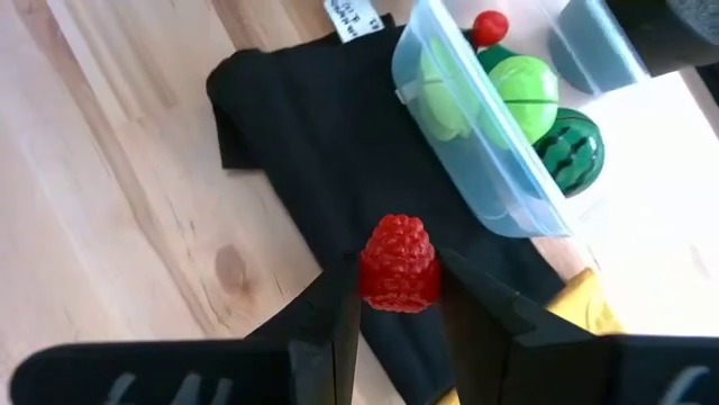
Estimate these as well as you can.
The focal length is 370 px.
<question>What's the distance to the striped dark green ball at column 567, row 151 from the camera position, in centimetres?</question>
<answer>In camera coordinates, the striped dark green ball at column 567, row 151 has a depth of 22.3 centimetres.</answer>
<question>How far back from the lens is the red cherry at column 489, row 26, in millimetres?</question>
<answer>From the viewpoint of this photo, the red cherry at column 489, row 26 is 258 millimetres away.</answer>
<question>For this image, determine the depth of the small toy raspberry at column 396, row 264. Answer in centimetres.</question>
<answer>The z-distance from the camera to the small toy raspberry at column 396, row 264 is 9.6 centimetres.</answer>
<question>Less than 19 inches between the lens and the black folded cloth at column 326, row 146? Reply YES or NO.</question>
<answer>YES</answer>
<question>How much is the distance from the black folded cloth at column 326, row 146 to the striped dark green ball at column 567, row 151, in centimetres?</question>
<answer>Going straight from the black folded cloth at column 326, row 146 to the striped dark green ball at column 567, row 151 covers 14.9 centimetres.</answer>
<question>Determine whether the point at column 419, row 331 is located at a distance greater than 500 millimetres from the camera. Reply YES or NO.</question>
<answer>NO</answer>
